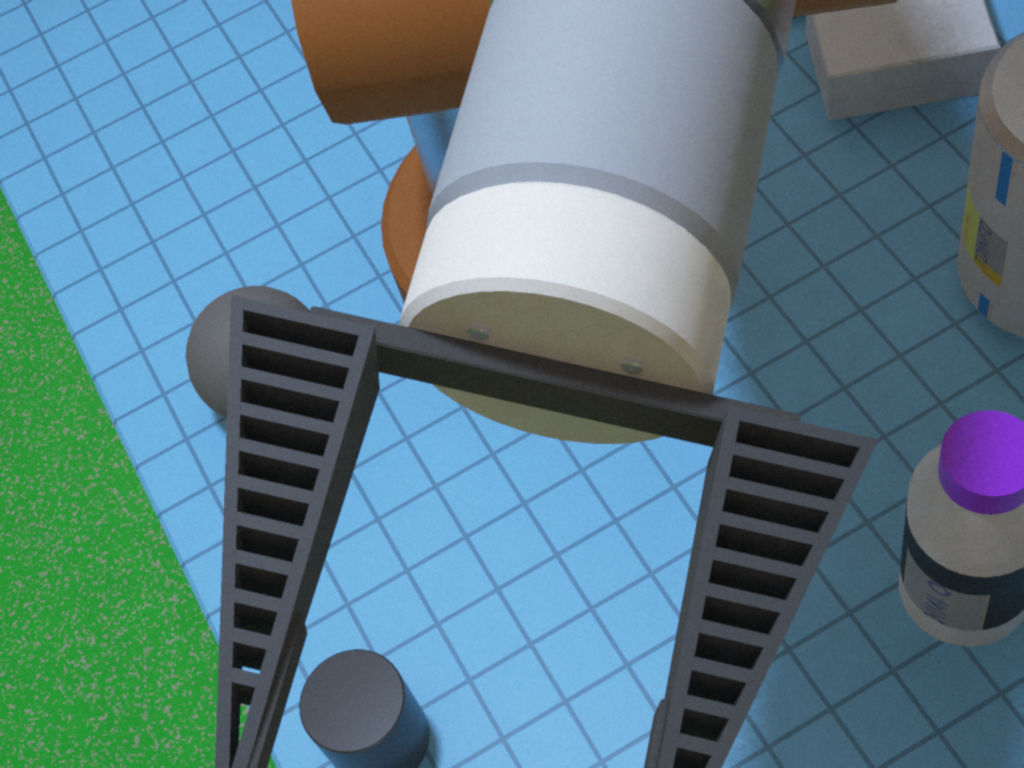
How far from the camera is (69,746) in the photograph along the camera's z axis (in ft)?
5.082

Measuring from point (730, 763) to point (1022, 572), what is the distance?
0.122m

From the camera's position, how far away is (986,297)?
24.30 inches

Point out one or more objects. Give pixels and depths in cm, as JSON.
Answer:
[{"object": "cylinder", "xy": [363, 713], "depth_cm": 54.5}]

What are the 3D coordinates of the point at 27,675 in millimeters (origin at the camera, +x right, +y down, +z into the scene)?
(-486, 293, 1596)

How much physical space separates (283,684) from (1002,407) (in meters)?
0.380

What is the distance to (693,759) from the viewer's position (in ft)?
1.034

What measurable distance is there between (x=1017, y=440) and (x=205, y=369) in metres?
0.308

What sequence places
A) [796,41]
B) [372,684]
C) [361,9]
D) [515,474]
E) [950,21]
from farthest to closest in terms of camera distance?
1. [796,41]
2. [950,21]
3. [515,474]
4. [372,684]
5. [361,9]

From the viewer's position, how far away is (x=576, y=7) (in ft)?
1.176

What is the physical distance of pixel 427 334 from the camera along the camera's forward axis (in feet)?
1.150

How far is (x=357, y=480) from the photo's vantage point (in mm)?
642

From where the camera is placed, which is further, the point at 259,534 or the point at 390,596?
the point at 390,596

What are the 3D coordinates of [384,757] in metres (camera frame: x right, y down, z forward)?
(-0.044, 0.129, 0.550)

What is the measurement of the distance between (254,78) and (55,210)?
0.372 ft

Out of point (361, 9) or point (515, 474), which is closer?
point (361, 9)

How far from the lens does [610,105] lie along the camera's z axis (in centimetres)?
34.4

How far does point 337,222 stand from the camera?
71.2cm
